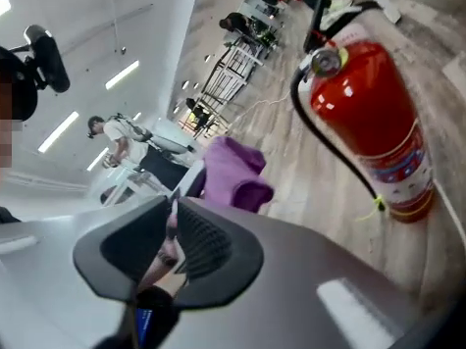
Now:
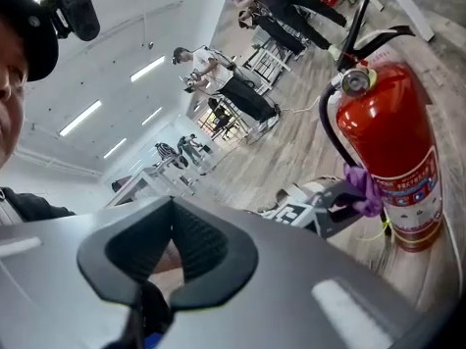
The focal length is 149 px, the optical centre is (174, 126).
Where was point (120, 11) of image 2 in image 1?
[89, 17]
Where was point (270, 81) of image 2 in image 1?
[244, 77]
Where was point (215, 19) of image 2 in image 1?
[186, 20]
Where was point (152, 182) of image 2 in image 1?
[139, 189]
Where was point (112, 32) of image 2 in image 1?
[83, 40]
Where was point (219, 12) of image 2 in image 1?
[189, 13]
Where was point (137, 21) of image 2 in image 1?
[108, 27]
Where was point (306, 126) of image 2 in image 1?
[283, 116]
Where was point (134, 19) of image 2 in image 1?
[105, 25]
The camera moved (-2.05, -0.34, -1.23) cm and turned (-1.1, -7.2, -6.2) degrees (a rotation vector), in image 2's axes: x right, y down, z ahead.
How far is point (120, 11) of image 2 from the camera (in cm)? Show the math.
In image 1: (89, 17)
Lens distortion: too large to triangulate
Depth: about 243.3 cm
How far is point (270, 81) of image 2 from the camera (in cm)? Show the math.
In image 1: (244, 77)
Lens distortion: too large to triangulate
Depth: about 334.0 cm
